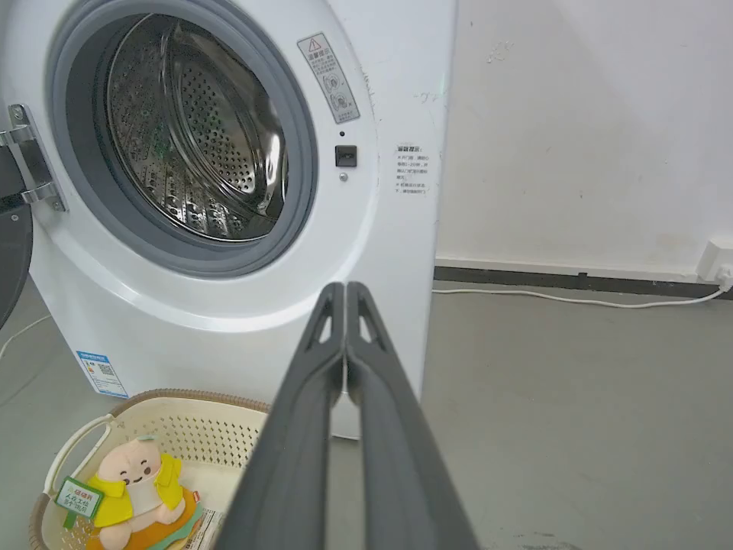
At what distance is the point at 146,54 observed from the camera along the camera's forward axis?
0.504 metres

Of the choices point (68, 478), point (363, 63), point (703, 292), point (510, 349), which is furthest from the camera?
point (703, 292)

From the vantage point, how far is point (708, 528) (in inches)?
20.64

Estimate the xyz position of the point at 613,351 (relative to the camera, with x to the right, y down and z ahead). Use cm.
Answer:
(51.8, 16.2, 82.1)

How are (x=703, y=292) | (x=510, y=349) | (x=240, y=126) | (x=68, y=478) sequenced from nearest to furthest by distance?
(x=68, y=478) < (x=240, y=126) < (x=510, y=349) < (x=703, y=292)

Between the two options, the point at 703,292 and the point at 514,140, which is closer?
the point at 514,140

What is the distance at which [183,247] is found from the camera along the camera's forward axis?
1.700 feet

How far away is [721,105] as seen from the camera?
74.6 centimetres

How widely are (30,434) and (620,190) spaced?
1.305 meters

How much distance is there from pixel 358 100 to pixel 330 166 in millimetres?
71

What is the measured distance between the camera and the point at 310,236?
0.443m

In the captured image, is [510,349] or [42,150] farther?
[510,349]

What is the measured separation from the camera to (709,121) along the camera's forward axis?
76.3 cm

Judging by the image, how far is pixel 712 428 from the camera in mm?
656

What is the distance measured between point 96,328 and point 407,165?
1.833 feet

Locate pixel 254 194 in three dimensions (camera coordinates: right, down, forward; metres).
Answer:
(-0.251, -0.181, 0.816)

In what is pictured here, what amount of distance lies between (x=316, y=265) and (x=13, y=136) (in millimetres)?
401

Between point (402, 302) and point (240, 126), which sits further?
point (240, 126)

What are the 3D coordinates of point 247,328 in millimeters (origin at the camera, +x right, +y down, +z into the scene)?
(-170, 75, 517)

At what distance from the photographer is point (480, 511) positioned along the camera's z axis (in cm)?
54.9

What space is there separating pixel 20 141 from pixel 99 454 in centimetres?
41.9

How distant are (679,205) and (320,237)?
33.78 inches

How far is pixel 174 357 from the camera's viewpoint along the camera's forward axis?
1.882ft
